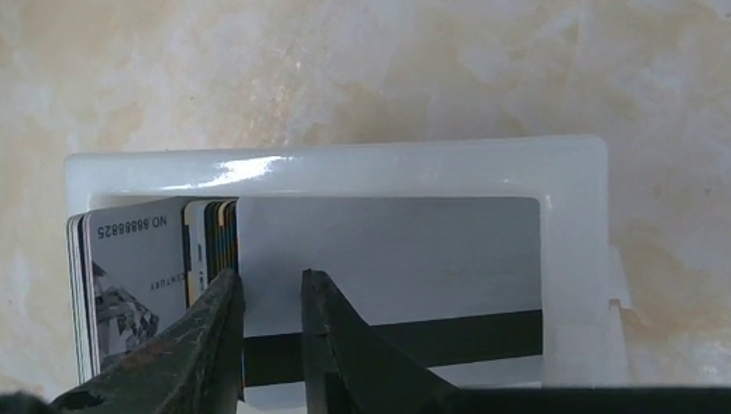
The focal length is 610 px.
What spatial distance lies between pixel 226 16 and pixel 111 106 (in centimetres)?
6.2

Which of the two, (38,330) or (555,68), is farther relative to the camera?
(38,330)

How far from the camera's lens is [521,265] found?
142mm

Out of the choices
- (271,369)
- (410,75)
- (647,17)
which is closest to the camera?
(271,369)

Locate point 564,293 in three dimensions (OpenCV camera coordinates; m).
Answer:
(0.042, 0.019, 0.137)

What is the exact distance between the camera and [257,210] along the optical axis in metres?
0.142

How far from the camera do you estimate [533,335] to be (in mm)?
146

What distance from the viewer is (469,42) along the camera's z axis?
18.5cm

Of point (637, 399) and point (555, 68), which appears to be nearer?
point (637, 399)

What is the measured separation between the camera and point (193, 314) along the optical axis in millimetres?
108

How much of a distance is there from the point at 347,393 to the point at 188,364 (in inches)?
0.95

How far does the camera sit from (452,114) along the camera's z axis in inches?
7.43

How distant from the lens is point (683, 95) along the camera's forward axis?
16.9 centimetres

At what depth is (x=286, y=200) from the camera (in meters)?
0.140

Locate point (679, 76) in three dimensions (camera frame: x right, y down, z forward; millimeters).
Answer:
(81, -34, 169)

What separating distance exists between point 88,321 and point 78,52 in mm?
150

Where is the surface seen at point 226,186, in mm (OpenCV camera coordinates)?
(-32, -5, 137)

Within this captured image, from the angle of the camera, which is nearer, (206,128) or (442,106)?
(442,106)

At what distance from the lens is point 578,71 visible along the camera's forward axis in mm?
176

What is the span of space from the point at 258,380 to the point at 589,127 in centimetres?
11.3

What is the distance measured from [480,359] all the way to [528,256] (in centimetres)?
2.7

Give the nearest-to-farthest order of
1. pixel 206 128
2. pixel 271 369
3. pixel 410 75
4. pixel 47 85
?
pixel 271 369 → pixel 410 75 → pixel 206 128 → pixel 47 85

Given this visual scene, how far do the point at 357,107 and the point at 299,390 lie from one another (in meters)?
0.093
